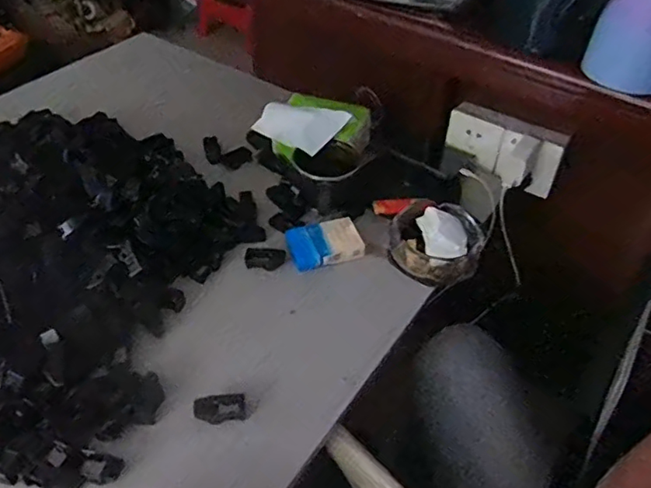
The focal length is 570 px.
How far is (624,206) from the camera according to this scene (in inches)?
31.71

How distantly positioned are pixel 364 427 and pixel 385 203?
0.971ft

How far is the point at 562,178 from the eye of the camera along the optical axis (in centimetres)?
83.2

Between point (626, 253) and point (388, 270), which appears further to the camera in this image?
point (626, 253)

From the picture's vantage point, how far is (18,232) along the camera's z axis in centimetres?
62.5

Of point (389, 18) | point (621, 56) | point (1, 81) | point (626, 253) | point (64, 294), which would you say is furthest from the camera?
point (1, 81)

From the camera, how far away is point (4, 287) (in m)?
0.59

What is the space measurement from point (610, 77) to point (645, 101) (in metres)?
0.10

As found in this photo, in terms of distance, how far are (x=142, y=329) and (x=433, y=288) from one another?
0.34 m

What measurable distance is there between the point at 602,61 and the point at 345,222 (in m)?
0.38

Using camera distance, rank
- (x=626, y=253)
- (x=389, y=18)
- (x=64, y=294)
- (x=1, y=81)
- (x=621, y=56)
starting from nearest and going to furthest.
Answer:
(x=64, y=294) < (x=621, y=56) < (x=389, y=18) < (x=626, y=253) < (x=1, y=81)

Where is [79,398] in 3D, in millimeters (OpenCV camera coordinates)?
(-237, 149, 547)

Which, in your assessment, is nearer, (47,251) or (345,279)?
(47,251)

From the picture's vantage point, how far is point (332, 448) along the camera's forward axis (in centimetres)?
58.9

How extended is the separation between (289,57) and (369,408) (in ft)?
1.96

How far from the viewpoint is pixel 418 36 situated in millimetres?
753

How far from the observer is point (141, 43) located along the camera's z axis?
1112 mm

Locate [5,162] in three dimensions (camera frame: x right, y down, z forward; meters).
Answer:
(-0.387, -0.099, 0.687)

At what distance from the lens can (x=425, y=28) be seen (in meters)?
0.74

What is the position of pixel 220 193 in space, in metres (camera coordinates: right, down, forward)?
(-0.138, -0.067, 0.746)

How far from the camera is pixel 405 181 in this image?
0.81 metres

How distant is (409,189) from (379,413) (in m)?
0.32

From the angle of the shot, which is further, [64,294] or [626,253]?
[626,253]
